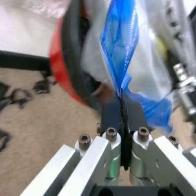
The photo places pixel (21,86) at a depth of 18.4in.
Looking at pixel (45,57) and pixel (16,32), the camera sits closer to pixel (16,32).
Measured from the camera, pixel (146,145) is 3.3in away.
From the lens, pixel (45,54) is about 20.4in away.
From pixel (16,32) to pixel (16,76) it is 4.5in.
The z-distance from the camera to pixel (9,90) is 17.3in.
The distance of pixel (146,145) from pixel (45,57) is about 20.3in.
